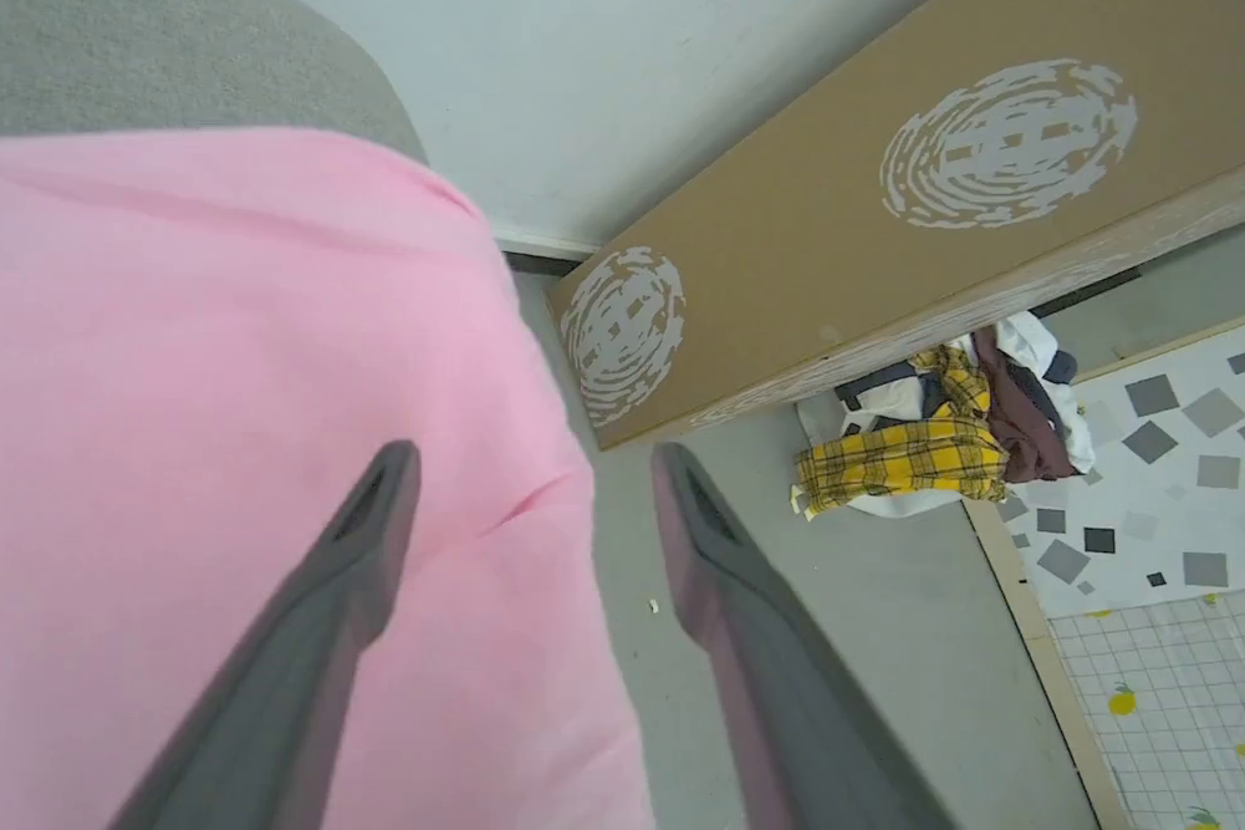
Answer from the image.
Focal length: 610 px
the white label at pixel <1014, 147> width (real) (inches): 5
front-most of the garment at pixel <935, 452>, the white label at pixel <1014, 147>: white label
